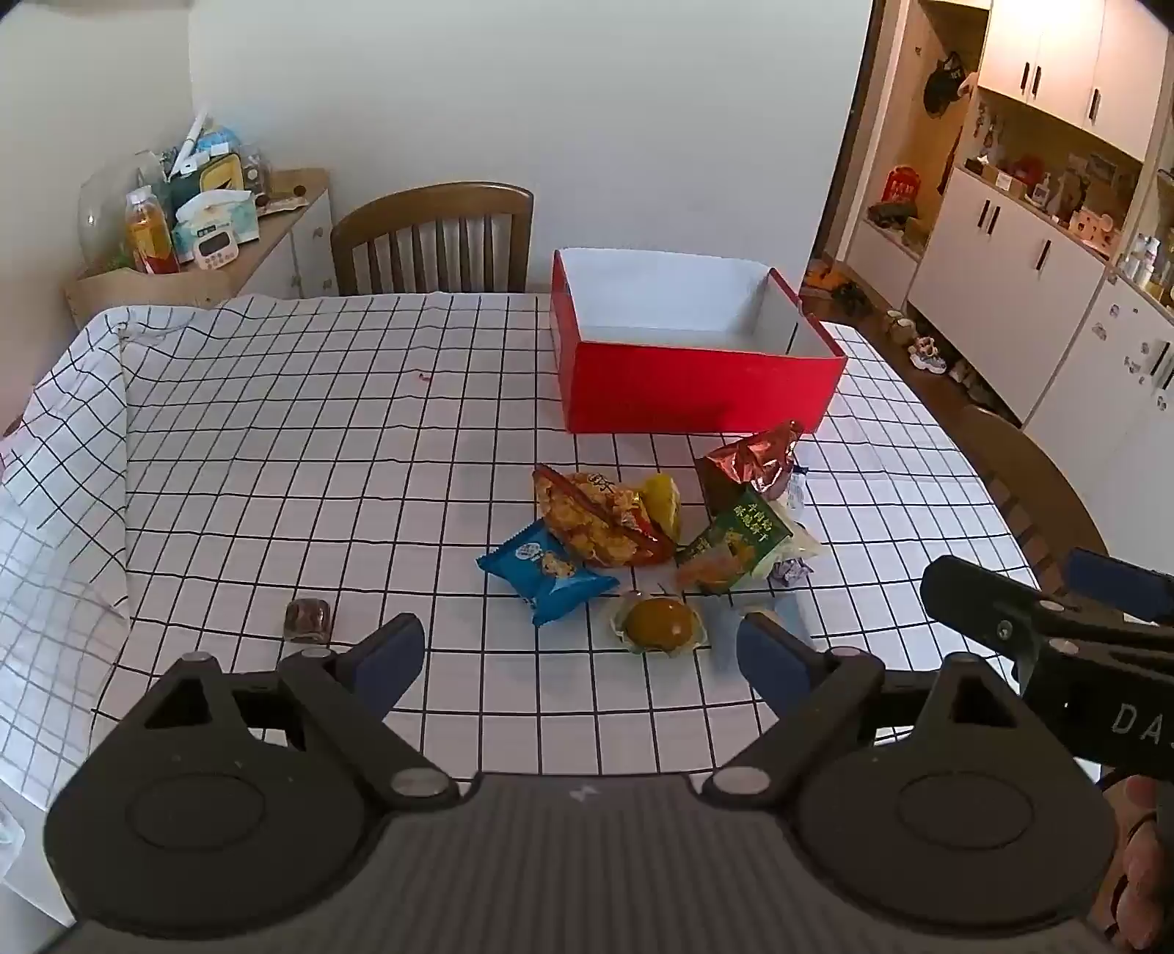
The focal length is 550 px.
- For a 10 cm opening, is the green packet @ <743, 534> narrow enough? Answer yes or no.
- yes
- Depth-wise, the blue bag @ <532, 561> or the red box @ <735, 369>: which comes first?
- The blue bag sits closer.
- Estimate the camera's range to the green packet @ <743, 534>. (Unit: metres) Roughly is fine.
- 0.41 m.
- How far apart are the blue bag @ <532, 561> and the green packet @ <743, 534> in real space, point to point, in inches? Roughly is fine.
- roughly 6 in
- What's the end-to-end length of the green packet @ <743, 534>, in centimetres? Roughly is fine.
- 9 cm or so.
